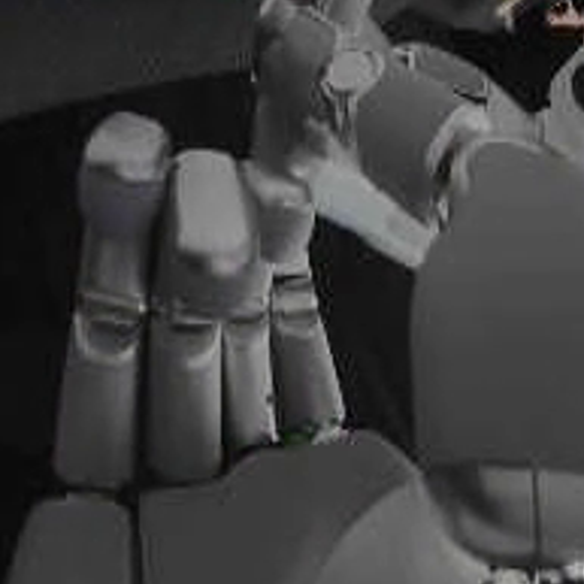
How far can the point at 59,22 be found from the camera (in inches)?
8.86

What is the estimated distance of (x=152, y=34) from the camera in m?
0.313

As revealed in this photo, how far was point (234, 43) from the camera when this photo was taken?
1.392ft

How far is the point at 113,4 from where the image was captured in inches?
9.55

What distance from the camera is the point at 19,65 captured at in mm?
237

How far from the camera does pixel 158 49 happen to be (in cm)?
34.3

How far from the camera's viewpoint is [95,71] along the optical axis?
1.024ft

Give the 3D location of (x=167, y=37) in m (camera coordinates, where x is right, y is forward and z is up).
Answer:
(-0.117, 0.332, 0.179)

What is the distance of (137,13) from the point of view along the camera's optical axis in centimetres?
27.1

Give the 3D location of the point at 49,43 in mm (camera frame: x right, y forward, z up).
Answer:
(-175, 239, 130)

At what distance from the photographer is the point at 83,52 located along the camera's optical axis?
10.78 inches
